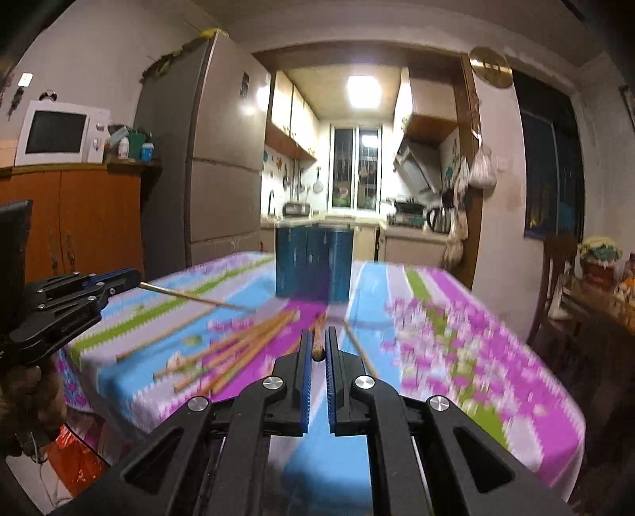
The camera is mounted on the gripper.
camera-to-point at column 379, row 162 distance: 333.0 cm
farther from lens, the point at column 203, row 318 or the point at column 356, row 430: the point at column 203, row 318
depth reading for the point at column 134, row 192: 78.6 cm
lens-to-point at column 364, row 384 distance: 7.8 cm
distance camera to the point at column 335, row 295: 44.3 cm
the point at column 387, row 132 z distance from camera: 312.5 cm
